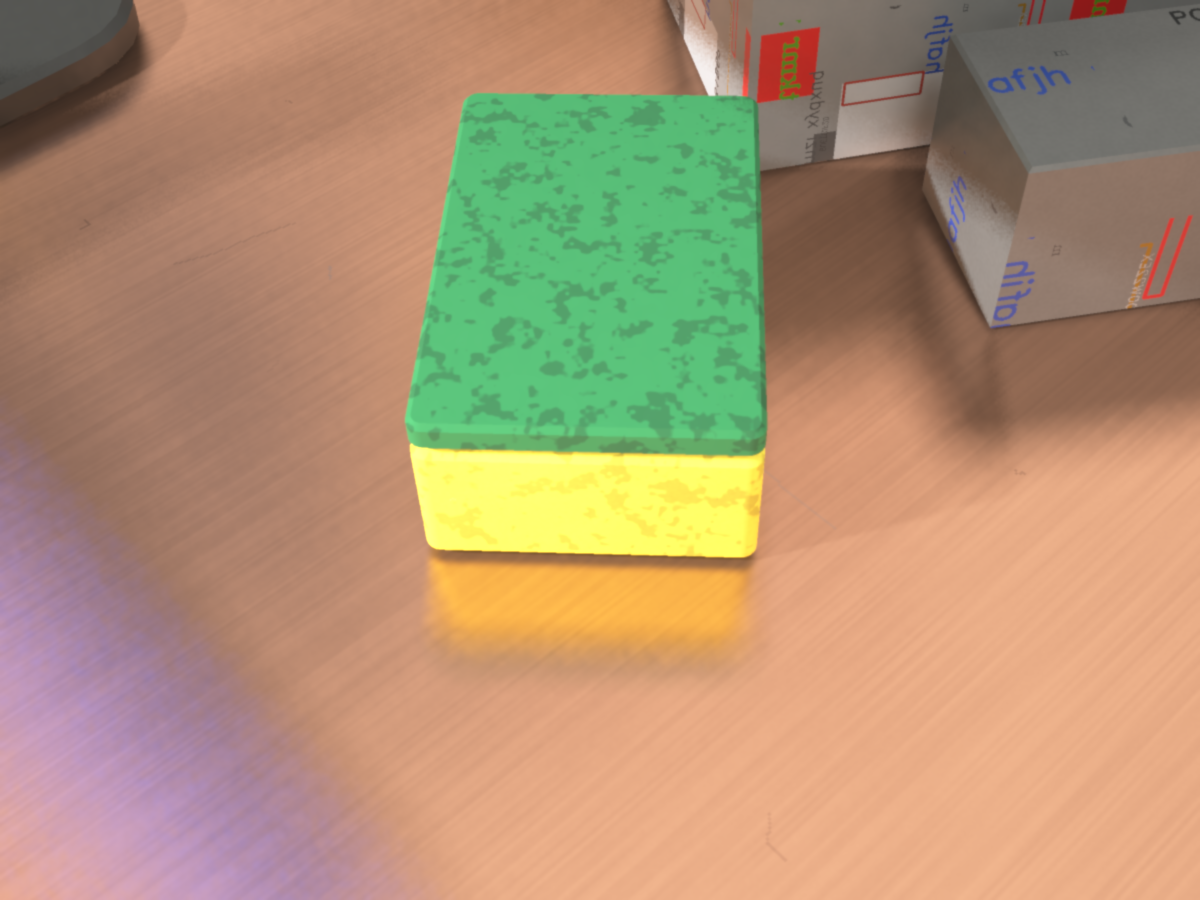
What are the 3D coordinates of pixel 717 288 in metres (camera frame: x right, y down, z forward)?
(0.020, -0.027, 0.249)

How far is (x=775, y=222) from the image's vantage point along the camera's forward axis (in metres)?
0.311

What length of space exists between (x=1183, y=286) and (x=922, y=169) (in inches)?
2.45

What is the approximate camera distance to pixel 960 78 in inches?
11.19

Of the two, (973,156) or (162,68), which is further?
(162,68)

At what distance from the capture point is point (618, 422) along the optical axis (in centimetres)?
23.0

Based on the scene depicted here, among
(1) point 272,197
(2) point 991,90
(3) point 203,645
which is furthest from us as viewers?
(1) point 272,197

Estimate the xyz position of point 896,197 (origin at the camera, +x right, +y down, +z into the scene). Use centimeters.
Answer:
(6.4, -5.4, 31.5)

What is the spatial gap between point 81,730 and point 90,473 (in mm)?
55

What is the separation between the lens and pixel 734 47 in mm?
309

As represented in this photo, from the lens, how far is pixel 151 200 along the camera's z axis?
321 millimetres

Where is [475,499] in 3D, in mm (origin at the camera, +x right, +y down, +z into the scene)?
(-21, 8, 244)

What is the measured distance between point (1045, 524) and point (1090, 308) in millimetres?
55

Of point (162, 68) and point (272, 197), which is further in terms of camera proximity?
point (162, 68)

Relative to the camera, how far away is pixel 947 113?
294mm

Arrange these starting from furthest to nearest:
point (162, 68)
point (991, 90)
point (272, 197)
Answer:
point (162, 68)
point (272, 197)
point (991, 90)

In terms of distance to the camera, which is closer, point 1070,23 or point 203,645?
point 203,645

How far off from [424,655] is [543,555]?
0.028 meters

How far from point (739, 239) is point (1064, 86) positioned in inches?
2.81

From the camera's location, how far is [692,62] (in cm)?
34.9

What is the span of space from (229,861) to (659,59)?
8.41 inches

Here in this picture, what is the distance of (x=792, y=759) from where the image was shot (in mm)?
229

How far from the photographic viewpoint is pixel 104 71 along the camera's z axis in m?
0.350
